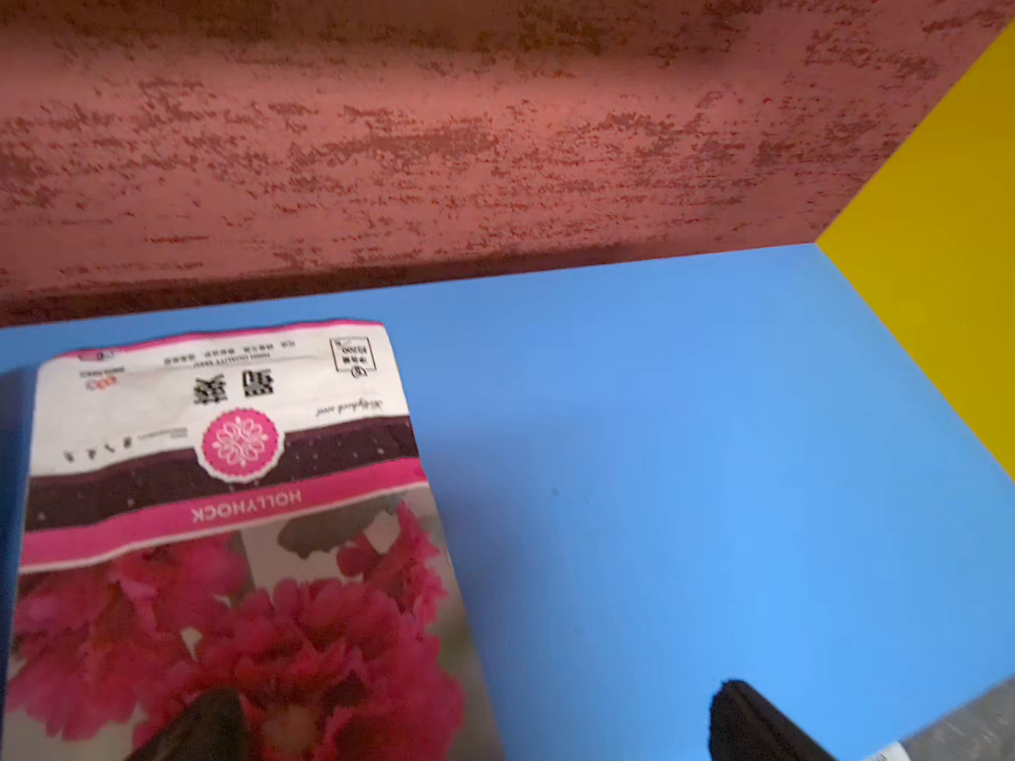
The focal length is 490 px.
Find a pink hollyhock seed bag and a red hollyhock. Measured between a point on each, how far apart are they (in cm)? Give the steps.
Pink hollyhock seed bag: at (235, 545), depth ≈ 14.2 cm
Red hollyhock: at (100, 620), depth ≈ 12.5 cm
Difference across the image ≈ 3.1 cm
Depth difference = 14.2 - 12.5 = 1.7 cm
Straight-line distance = √(difference across the image² + depth difference²) = √(3.1² + 1.7²) = 3.5 cm
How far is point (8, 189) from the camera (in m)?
0.252
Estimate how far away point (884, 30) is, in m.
0.333
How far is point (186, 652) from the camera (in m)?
0.126
